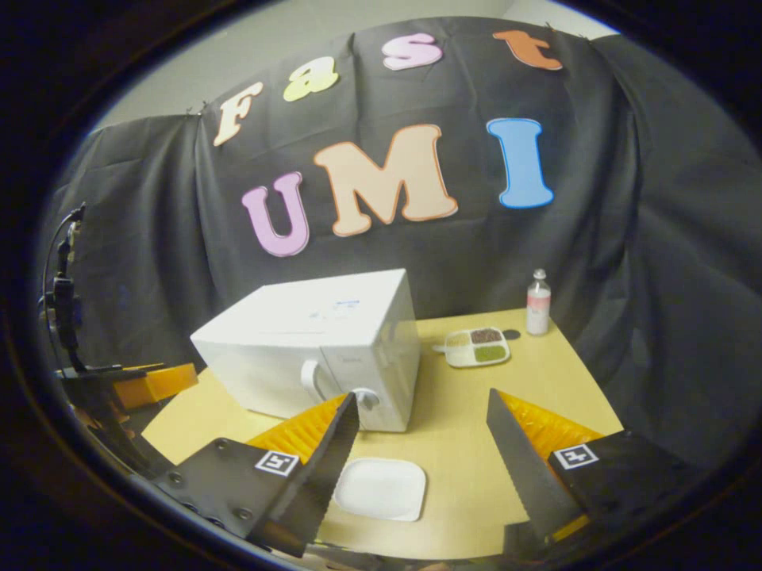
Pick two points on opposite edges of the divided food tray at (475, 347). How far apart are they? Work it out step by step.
Actual size: about 17.2 cm
Edge pixels: (441, 352), (508, 344)
Apparent size = sqrt((508 - 441)^2 + (352 - 344)^2) = 67 px
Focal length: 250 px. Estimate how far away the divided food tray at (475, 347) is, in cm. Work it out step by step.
Depth = focal length * actual size / apparent size = 250 * 17.2 / 67 = 64.2 cm
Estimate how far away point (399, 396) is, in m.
0.398
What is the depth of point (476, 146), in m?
0.555
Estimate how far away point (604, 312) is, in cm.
70.0
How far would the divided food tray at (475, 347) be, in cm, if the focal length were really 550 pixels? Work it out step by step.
Depth = focal length * actual size / apparent size = 550 * 17.2 / 67 = 141.2 cm
